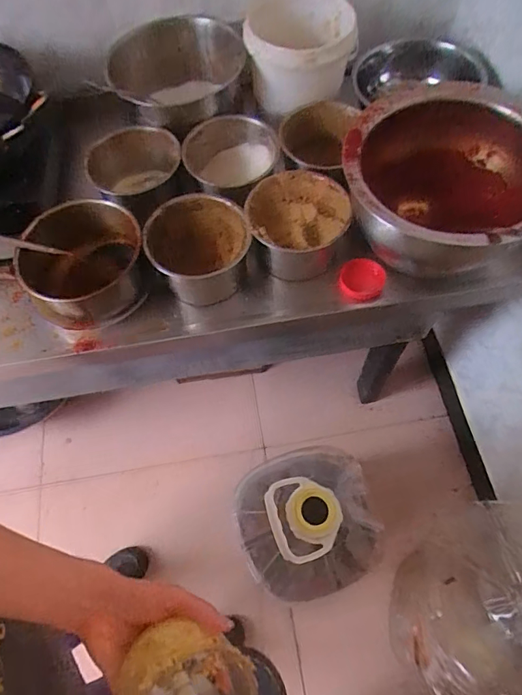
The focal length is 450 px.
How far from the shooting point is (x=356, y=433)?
1.187m

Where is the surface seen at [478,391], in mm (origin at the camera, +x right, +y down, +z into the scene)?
(483, 98, 988)

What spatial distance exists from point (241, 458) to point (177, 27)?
95.1cm

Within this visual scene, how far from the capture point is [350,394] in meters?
1.210

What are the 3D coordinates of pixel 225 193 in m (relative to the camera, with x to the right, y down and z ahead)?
(-0.053, -0.231, 0.667)

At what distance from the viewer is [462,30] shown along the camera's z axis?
2.410 ft

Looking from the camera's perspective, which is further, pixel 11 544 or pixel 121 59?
pixel 121 59

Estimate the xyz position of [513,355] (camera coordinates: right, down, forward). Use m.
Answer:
(0.471, 0.015, 0.832)

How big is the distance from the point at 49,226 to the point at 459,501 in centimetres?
100.6

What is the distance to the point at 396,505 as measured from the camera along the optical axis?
107.9cm

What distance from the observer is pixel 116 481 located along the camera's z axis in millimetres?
1187

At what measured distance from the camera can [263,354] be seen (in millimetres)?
769

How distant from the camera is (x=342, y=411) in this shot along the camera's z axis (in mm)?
1207

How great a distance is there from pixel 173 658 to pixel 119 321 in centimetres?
44.9

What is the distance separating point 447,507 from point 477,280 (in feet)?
2.049

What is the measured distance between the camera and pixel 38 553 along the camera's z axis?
35.9 centimetres

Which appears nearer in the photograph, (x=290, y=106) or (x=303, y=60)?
(x=303, y=60)

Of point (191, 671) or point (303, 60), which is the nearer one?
point (191, 671)

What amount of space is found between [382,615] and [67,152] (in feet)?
3.625

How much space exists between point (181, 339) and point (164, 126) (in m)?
0.349

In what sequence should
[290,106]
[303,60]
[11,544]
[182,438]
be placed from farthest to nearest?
[182,438]
[290,106]
[303,60]
[11,544]

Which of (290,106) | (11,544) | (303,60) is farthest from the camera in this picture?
(290,106)

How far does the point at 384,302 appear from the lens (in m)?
0.658
